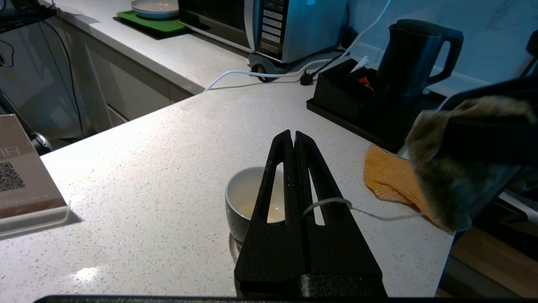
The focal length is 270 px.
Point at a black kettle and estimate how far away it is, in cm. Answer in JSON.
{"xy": [419, 37], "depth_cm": 63.7}
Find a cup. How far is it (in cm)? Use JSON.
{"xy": [243, 184], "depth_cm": 34.5}
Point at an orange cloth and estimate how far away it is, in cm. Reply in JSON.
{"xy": [389, 177], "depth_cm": 47.8}
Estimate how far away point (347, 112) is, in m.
0.607
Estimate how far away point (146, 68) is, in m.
0.941
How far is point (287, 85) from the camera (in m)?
0.760
